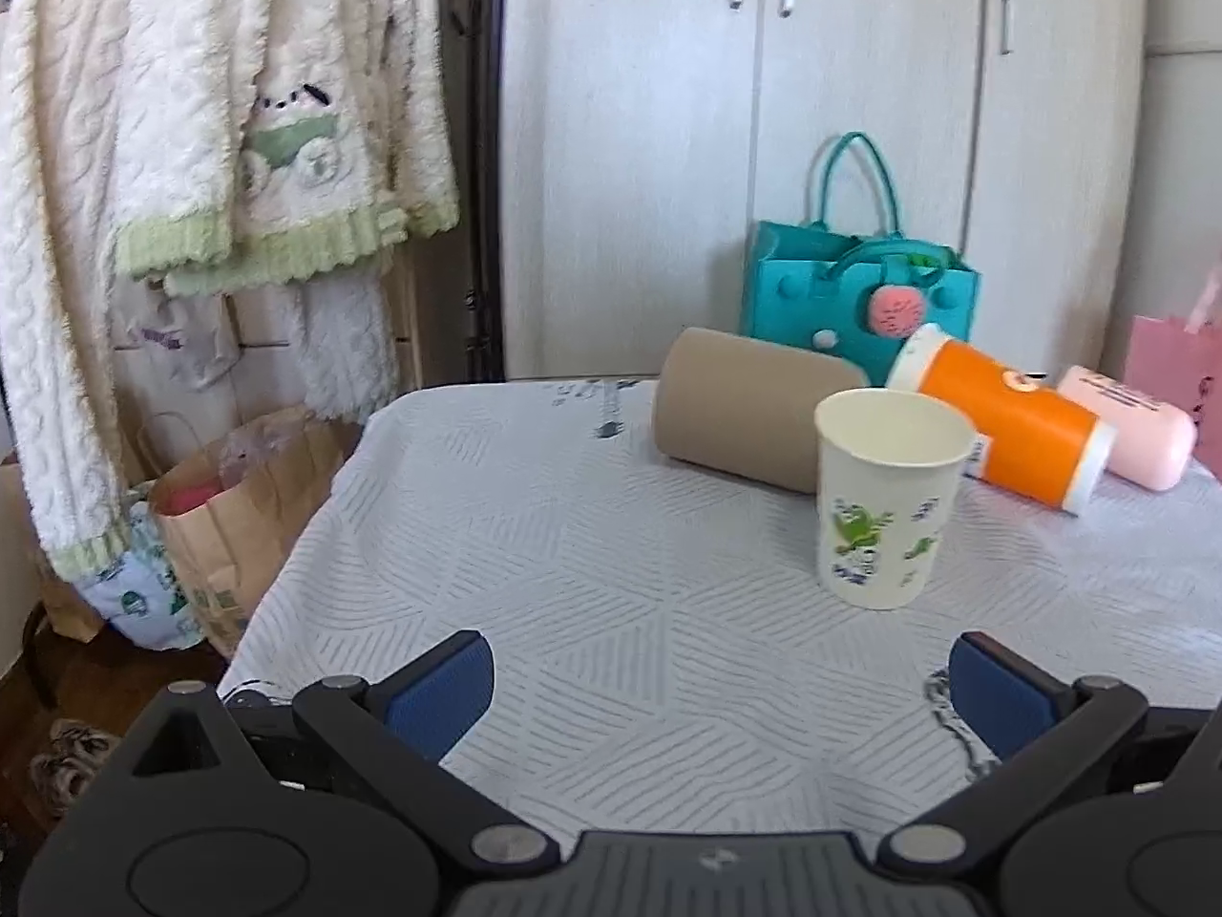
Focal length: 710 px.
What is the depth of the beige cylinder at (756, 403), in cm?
38.1
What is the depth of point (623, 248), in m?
0.966
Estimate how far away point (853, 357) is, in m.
0.888
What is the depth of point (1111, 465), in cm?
43.3
